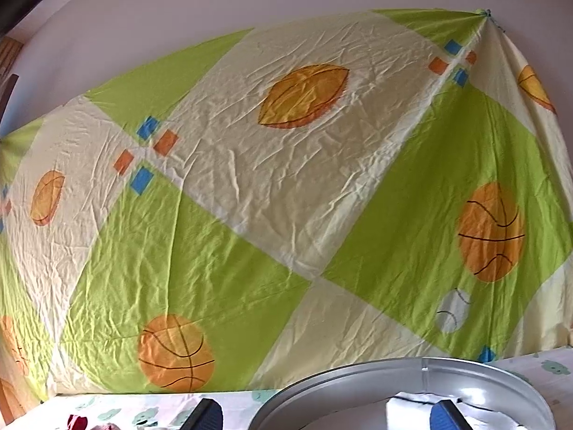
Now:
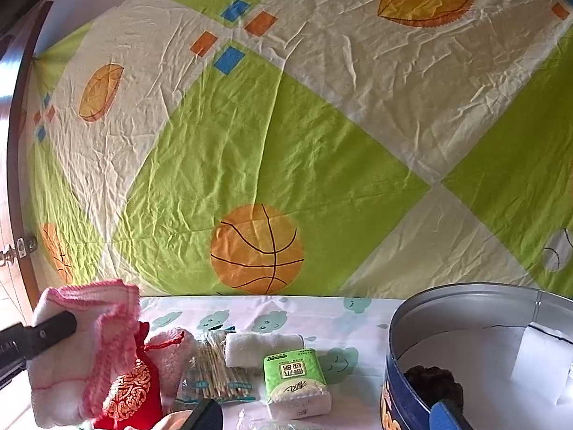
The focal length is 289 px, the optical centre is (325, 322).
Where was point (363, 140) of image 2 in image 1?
[248, 249]
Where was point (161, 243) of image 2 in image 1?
[99, 346]
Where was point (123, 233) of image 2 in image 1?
[68, 335]
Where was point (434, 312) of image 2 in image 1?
[316, 396]
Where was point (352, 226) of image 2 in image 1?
[249, 327]
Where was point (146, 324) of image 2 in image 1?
[85, 418]
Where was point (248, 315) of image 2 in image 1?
[173, 411]
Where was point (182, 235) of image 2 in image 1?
[115, 341]
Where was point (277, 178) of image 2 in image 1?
[183, 291]
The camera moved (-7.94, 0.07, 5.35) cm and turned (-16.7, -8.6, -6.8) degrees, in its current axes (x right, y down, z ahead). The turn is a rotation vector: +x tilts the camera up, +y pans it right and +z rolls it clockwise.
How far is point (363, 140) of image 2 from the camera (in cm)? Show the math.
Match in image 1: (248, 249)
Lens distortion: too large to triangulate
Estimated depth ≈ 29.5 cm
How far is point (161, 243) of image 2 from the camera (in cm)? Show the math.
Match in image 1: (99, 346)
Lens distortion: too large to triangulate
Estimated depth ≈ 40.9 cm
